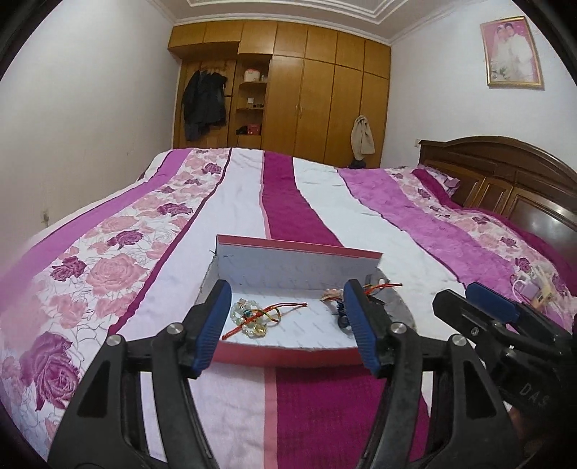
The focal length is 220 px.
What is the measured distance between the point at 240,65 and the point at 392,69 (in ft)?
6.984

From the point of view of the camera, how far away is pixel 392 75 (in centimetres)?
217.0

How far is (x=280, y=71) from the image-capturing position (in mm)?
2165

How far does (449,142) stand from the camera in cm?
135.3

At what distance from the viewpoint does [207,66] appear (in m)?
2.463

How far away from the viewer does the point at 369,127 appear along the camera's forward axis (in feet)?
8.146

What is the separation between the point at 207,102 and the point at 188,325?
3232 millimetres

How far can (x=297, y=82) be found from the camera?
223.4cm

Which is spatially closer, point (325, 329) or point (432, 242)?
point (325, 329)

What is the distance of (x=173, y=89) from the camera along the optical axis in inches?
95.63

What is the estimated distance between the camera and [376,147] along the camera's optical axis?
259.6cm

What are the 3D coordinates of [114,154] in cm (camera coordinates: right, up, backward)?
(-163.5, 72.5, -156.4)

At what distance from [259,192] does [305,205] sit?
0.214 m

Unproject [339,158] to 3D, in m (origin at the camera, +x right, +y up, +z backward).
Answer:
(0.686, 0.896, -2.631)

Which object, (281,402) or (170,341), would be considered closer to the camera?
(170,341)

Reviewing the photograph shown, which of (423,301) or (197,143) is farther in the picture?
(197,143)

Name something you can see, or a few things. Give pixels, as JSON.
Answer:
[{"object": "wooden headboard", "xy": [505, 180]}, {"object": "pale bead bracelet", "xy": [249, 319]}]

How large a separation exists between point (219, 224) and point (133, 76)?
2.290m
